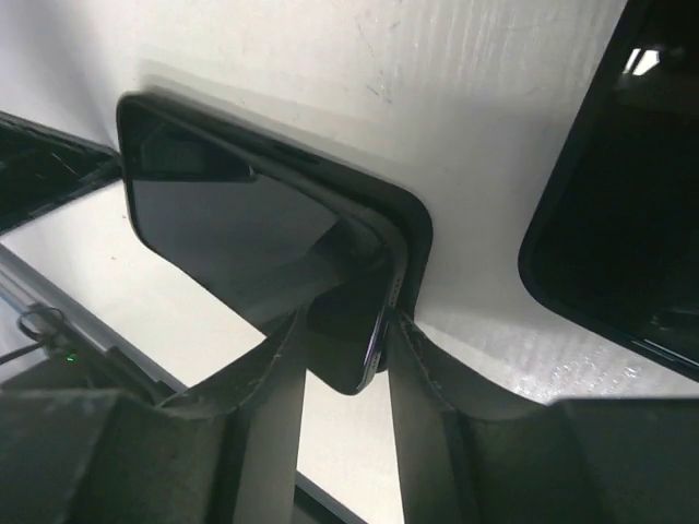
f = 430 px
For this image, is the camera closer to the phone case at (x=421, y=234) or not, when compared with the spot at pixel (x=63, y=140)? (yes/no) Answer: yes
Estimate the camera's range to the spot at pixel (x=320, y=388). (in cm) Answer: It's about 21 centimeters away.
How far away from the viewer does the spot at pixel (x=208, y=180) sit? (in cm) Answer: I'd estimate 17 centimeters.
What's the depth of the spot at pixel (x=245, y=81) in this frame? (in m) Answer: Approximately 0.15 meters.
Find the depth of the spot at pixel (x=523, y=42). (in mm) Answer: Maybe 98 millimeters.
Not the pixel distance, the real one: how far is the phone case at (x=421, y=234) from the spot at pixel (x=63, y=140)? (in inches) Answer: It comes to 6 inches.
